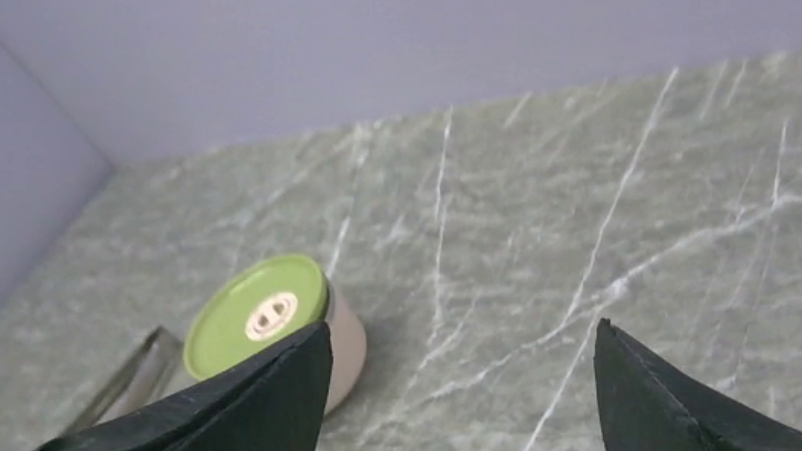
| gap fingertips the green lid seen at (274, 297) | 32.6 cm |
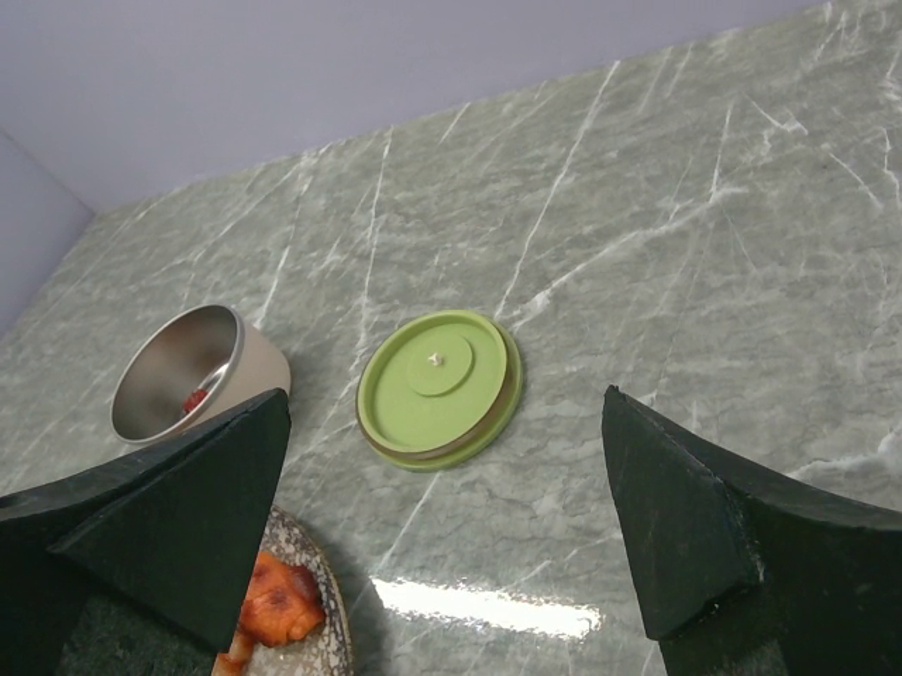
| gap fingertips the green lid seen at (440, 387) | 20.0 cm |
